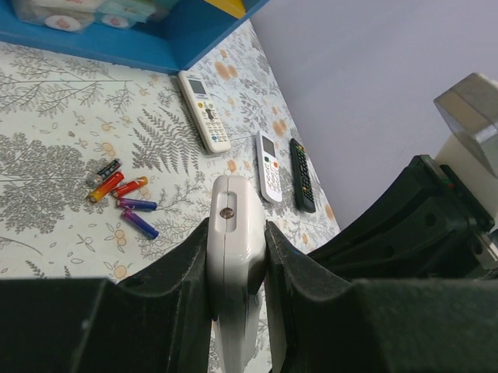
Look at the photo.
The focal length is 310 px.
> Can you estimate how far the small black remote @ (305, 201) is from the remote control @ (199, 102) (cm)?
28.9 cm
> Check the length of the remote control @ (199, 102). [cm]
13.1 cm
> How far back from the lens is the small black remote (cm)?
60.7 cm
